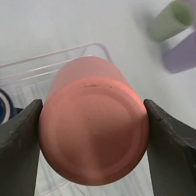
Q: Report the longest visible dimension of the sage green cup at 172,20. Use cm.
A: 11.7 cm
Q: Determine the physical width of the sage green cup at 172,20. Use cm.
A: 7.0 cm
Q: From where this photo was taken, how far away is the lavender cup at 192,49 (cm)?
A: 50.6 cm
